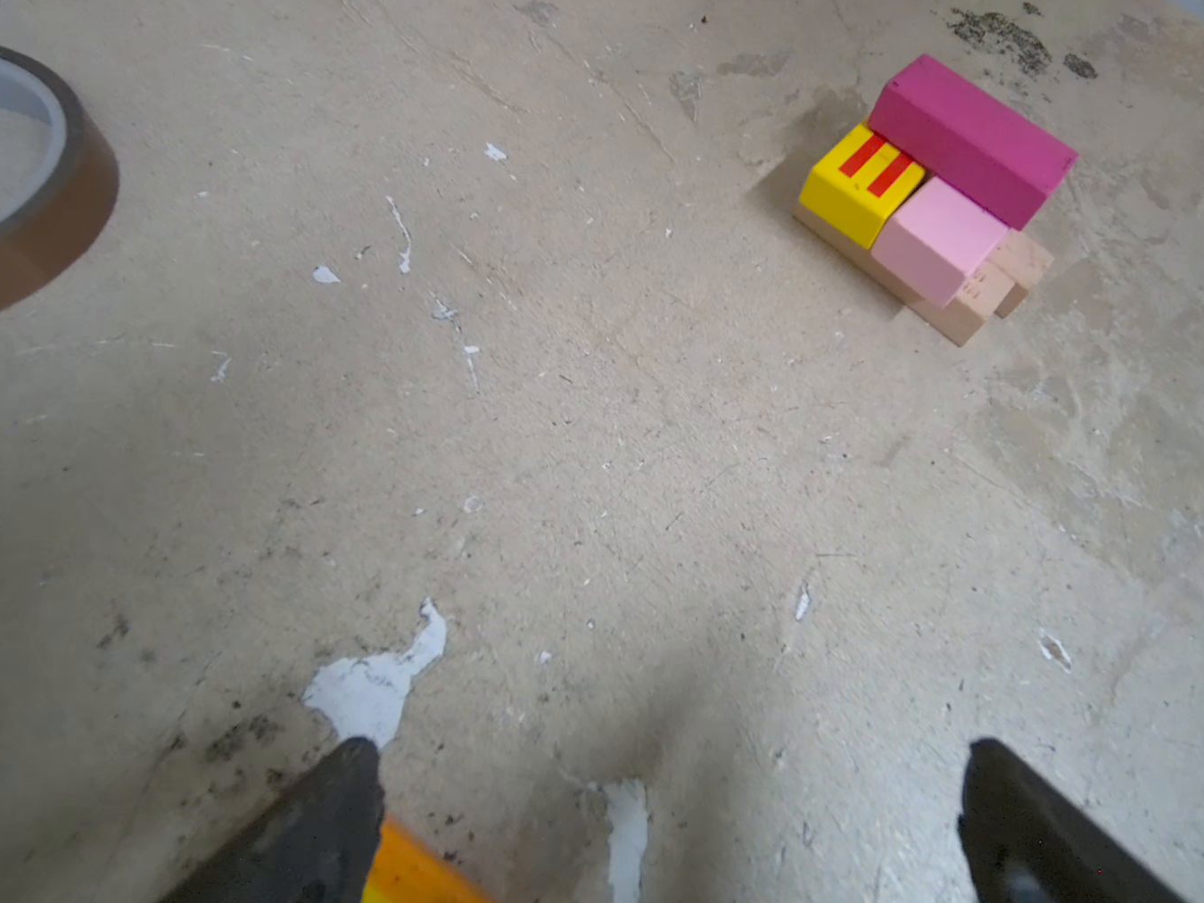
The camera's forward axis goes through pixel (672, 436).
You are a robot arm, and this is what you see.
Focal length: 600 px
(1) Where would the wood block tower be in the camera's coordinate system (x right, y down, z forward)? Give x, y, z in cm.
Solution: (8.2, -6.9, 19.1)
